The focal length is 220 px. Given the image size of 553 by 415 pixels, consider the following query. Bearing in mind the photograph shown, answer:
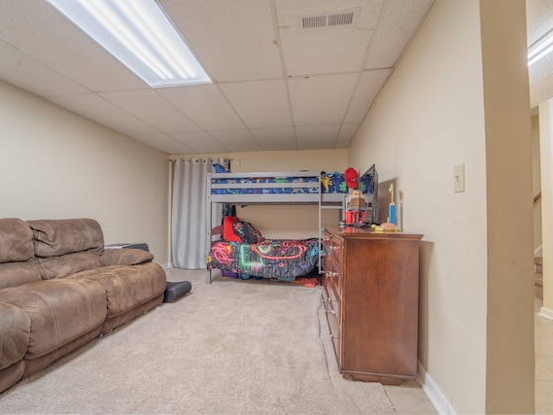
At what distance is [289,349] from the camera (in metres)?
1.64

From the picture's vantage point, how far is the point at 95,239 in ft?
7.86

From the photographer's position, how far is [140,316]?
2.08 metres

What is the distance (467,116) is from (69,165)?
3586 millimetres

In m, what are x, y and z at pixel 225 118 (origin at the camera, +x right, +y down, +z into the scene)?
(-0.63, -1.11, 2.74)

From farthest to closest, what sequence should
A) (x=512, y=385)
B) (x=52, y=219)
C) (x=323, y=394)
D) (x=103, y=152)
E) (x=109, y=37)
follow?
(x=103, y=152) > (x=52, y=219) > (x=109, y=37) > (x=323, y=394) > (x=512, y=385)

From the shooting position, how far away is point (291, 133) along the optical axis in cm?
335

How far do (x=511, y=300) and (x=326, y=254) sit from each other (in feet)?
4.97

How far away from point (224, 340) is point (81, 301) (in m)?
1.05

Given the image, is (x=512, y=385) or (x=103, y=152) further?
(x=103, y=152)

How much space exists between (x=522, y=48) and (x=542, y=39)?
1.05 meters

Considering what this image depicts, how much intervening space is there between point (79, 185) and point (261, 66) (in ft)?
8.49

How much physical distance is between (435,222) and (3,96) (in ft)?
11.8

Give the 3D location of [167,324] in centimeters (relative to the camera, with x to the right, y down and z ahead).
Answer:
(-98, 105, 196)

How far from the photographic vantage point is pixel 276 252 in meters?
3.10

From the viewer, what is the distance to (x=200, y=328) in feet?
6.27

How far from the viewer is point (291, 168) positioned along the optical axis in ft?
13.8

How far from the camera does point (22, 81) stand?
192cm

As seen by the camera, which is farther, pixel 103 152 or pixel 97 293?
pixel 103 152

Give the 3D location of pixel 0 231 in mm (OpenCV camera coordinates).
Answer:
(-2154, 190, 1641)

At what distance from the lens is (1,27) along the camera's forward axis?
1.35m

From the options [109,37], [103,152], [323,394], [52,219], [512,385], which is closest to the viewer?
[512,385]

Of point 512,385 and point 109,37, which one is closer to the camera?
point 512,385
